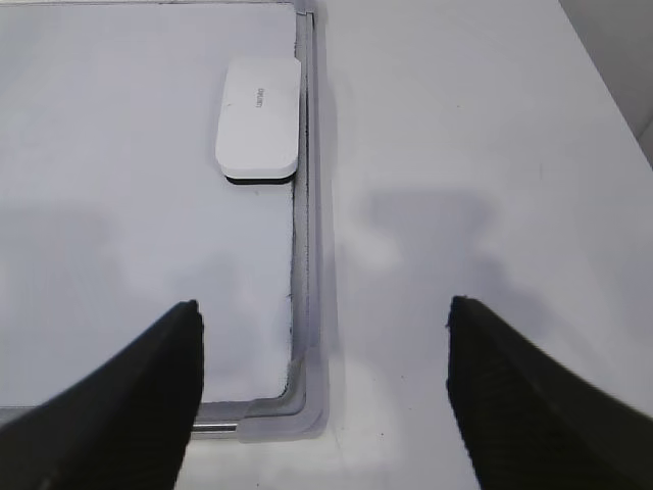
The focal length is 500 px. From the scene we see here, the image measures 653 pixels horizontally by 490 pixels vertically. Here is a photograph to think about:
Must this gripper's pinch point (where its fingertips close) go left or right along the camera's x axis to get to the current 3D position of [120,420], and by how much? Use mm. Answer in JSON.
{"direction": "left", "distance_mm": 30}

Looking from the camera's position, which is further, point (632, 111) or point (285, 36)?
point (632, 111)

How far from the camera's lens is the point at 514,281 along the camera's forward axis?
346 millimetres

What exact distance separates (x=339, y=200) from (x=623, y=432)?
321 millimetres

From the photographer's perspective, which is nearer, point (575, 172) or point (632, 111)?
point (575, 172)

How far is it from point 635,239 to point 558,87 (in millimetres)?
169

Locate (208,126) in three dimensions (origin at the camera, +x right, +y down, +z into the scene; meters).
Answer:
(-0.102, -0.085, 0.424)

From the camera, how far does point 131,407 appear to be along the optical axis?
0.264ft

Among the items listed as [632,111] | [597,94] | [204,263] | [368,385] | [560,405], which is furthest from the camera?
[632,111]

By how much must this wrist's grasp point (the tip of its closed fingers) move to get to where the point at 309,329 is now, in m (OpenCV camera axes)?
(-0.011, 0.038, 0.190)

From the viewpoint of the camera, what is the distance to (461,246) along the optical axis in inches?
14.22

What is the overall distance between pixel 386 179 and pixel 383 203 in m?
0.025

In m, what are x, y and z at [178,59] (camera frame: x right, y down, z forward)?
(-0.142, -0.157, 0.475)

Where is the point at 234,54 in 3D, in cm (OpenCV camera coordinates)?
(-9.1, -16.4, 48.1)

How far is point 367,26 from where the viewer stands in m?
0.516

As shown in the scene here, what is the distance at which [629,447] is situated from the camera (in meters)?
0.064

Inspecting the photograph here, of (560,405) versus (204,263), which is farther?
(204,263)

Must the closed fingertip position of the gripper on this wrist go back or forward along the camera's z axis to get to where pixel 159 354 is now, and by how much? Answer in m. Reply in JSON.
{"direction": "back", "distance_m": 0.028}

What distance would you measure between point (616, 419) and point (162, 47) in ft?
1.646

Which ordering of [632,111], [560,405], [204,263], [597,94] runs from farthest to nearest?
1. [632,111]
2. [597,94]
3. [204,263]
4. [560,405]

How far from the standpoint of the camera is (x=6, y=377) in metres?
0.298

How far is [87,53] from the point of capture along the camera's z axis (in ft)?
1.574

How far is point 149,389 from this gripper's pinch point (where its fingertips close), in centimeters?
4.5

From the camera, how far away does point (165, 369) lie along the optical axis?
9.5cm

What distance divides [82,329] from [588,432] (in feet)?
1.033

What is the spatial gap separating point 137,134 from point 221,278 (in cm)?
16.2

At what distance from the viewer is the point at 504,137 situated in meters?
0.425
